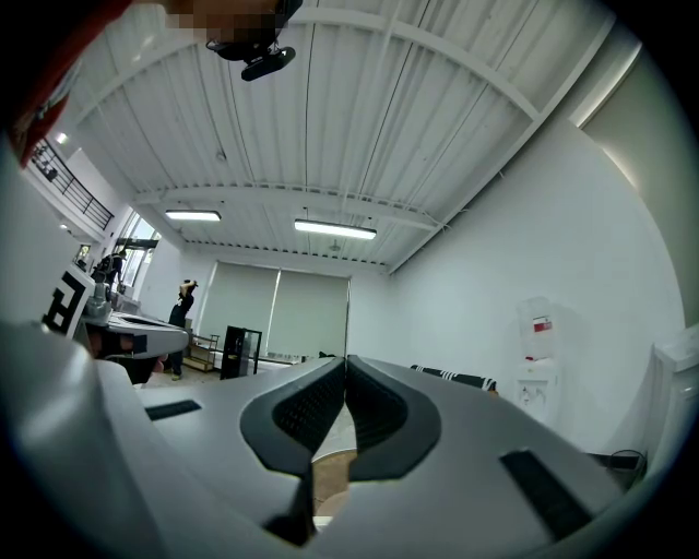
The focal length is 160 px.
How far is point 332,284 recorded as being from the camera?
3913mm

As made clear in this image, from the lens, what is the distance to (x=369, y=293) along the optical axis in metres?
3.814

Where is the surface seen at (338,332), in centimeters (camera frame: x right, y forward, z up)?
(-25.0, 359.5, -124.1)

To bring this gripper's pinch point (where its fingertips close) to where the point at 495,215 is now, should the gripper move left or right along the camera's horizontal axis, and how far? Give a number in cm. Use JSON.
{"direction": "right", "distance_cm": 162.9}

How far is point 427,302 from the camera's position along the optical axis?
2.550 metres

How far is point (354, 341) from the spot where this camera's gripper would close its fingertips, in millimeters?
3597

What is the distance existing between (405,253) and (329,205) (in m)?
1.859

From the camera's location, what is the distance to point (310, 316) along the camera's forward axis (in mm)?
3607

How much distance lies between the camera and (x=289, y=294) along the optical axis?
3.669 meters

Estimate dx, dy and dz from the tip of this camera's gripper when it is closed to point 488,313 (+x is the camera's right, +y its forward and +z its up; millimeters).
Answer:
(1493, 1326, -338)

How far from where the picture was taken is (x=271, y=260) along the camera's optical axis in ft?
12.063

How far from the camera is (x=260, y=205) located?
2310mm

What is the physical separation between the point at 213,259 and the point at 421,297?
4.798 metres

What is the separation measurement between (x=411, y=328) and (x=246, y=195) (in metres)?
3.424

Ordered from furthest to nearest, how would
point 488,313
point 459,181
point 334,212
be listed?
1. point 334,212
2. point 459,181
3. point 488,313

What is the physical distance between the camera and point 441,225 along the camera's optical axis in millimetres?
2166

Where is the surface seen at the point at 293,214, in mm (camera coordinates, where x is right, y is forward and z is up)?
(-904, 2506, 1016)

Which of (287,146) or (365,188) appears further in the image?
(365,188)

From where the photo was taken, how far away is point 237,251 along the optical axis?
3543 millimetres

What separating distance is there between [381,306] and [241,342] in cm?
296.4

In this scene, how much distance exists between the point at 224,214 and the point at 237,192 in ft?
2.935

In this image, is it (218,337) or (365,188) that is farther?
(218,337)

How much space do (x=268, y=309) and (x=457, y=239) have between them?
3839mm

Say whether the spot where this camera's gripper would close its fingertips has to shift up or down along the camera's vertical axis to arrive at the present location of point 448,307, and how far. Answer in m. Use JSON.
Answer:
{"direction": "down", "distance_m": 0.365}

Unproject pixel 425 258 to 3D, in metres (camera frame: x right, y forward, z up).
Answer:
(1.349, 2.762, 0.337)

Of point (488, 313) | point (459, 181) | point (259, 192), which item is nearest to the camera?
point (488, 313)

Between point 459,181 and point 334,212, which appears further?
point 334,212
